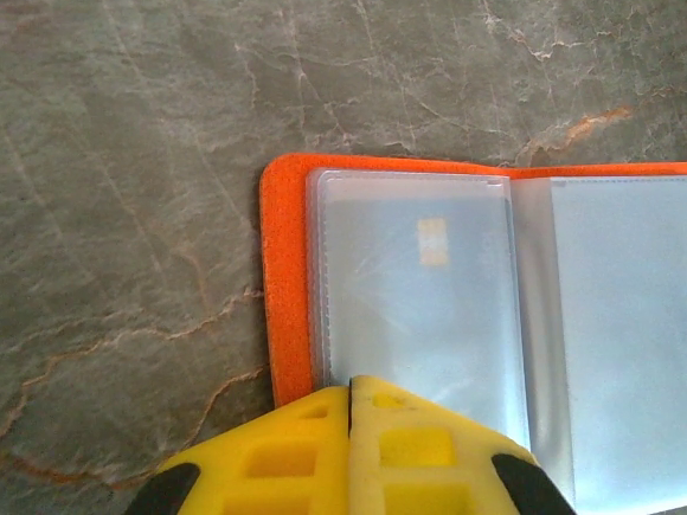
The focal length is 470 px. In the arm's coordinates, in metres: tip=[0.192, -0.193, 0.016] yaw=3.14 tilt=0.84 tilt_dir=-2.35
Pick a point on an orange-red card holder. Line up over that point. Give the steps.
Orange-red card holder: at (512, 303)
Where the gripper would land: (333, 396)
Gap right in the picture ≈ 0.047 m
Gap up in the picture ≈ 0.019 m
Picture right, in the arm's axes = (cos(yaw), sin(yaw)) = (cos(3.14), sin(3.14)) = (-1.000, 0.002)
Picture up, in the arm's axes = (-sin(yaw), cos(yaw)) = (-0.002, -1.000)
Move = gap right × picture right + gap up × picture up = 0.047 × (-1.000, 0.002) + 0.019 × (-0.002, -1.000) = (-0.047, -0.019) m
New position = tip + move = (0.192, -0.193) + (-0.047, -0.019) = (0.145, -0.212) m
Distance to move = √((-0.047)² + (-0.019)²) = 0.051 m
Lined up before the move (within 0.02 m)? 0.051 ≥ 0.02, so no
